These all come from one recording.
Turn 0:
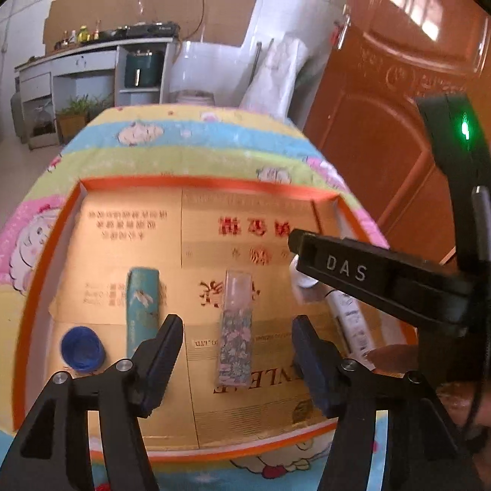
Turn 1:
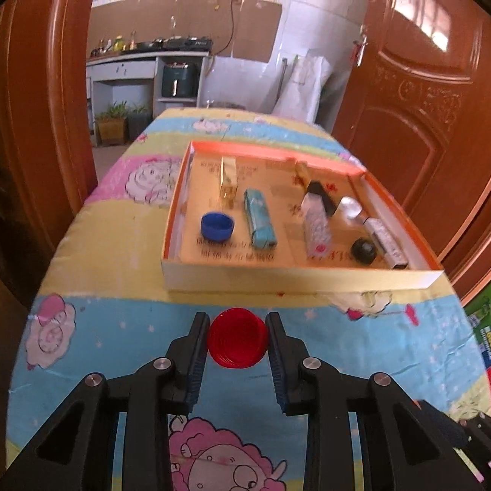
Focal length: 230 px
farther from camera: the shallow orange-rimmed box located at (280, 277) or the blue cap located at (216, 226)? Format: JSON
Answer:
{"answer": "blue cap"}
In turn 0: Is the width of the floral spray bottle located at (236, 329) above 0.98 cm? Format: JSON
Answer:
{"answer": true}
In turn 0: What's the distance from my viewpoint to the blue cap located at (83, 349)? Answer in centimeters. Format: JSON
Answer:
{"answer_cm": 11.5}
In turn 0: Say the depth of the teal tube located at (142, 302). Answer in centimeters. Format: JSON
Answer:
{"answer_cm": 14.4}
